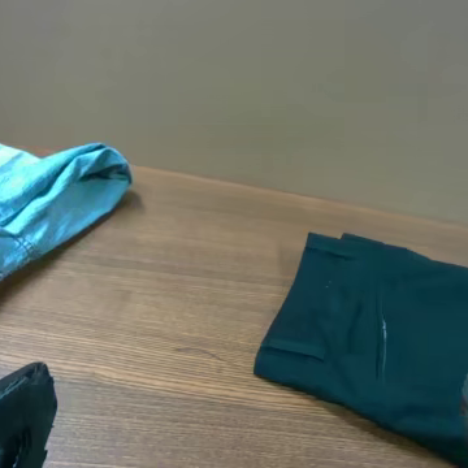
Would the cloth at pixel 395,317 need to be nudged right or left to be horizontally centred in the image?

left

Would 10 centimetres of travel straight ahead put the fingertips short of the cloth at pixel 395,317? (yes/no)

yes

